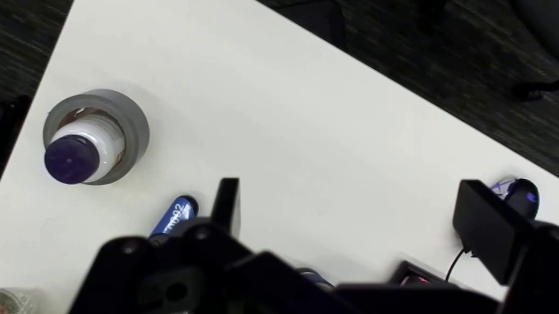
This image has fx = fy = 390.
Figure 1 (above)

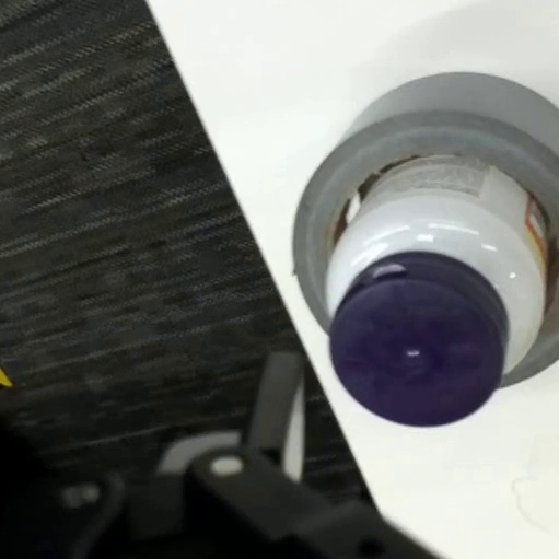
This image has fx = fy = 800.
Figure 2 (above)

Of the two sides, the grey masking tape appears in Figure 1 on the left.
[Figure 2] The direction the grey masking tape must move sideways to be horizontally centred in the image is left.
